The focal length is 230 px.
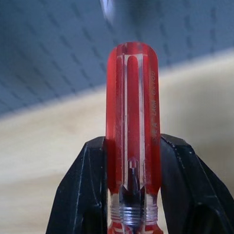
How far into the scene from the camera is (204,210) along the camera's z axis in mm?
63

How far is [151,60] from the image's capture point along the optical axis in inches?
4.08

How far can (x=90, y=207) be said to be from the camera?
0.061 metres

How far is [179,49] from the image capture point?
269 mm

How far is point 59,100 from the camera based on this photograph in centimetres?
30.3

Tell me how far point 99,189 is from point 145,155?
0.028 metres

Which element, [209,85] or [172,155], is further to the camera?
[209,85]

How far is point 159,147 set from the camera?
92mm

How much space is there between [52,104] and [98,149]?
0.775ft

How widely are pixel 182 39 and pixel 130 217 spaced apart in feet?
0.742

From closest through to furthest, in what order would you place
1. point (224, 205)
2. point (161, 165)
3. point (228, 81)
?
point (224, 205), point (161, 165), point (228, 81)

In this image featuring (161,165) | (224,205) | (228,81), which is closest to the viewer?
(224,205)

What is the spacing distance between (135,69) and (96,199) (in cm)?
5.8

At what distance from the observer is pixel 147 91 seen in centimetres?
9.7

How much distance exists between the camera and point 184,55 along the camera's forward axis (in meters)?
0.273

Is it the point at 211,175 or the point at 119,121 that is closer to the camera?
the point at 211,175

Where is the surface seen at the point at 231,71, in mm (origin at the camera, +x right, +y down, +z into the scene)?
(124, -50, 253)

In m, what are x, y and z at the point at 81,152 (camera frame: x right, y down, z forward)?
(-0.013, 0.013, 0.084)

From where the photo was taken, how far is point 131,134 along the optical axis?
90mm

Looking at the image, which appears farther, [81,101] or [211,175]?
[81,101]

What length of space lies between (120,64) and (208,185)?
0.061 meters

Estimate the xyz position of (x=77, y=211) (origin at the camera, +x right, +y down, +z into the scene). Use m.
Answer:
(-0.010, 0.025, 0.060)

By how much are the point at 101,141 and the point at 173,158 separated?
29mm
